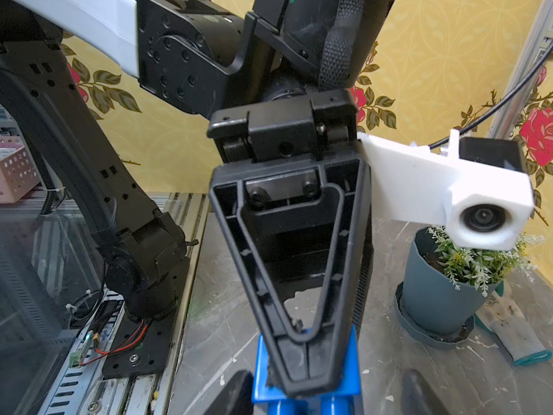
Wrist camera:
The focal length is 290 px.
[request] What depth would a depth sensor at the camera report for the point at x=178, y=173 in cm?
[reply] 74.0 centimeters
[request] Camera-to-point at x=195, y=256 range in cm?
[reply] 57.4 centimeters
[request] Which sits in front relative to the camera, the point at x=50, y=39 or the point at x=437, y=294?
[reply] the point at x=50, y=39
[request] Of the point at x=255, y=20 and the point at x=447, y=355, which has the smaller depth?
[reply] the point at x=255, y=20
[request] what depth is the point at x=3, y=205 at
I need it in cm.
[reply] 67.9 centimeters
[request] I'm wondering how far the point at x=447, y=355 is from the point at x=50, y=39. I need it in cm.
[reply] 60.8 centimeters
